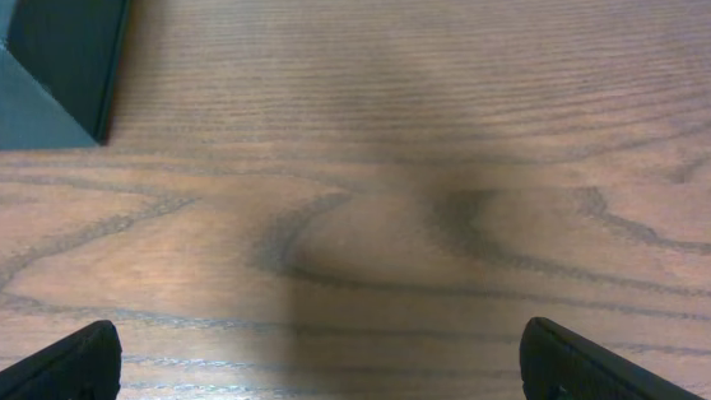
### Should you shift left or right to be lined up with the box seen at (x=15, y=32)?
Left.

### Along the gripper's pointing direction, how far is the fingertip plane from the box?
Roughly 10.5 cm.

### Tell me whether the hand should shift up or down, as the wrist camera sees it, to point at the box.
Up.

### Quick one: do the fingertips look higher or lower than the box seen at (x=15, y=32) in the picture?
Lower.

